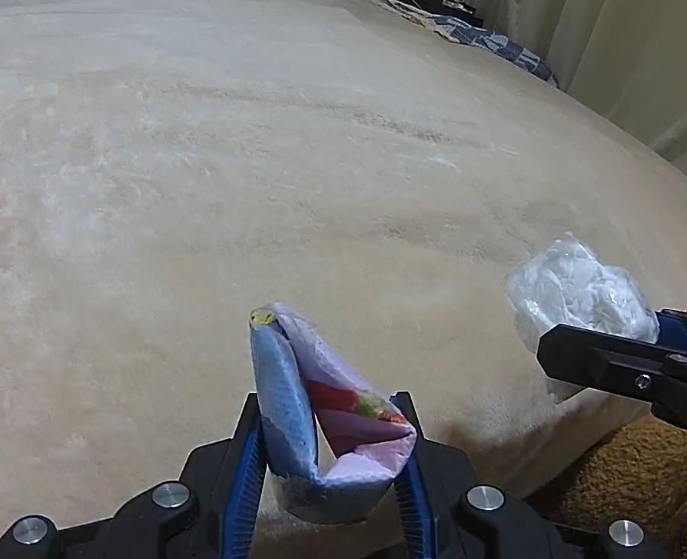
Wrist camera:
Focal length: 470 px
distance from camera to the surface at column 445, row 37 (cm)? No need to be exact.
127 centimetres
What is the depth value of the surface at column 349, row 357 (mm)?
228 millimetres
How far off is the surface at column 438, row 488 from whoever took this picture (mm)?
83 millimetres
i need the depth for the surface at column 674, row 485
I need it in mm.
262 millimetres
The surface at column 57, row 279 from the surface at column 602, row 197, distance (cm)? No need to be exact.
52 centimetres
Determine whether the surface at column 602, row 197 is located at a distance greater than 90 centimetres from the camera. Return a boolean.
False
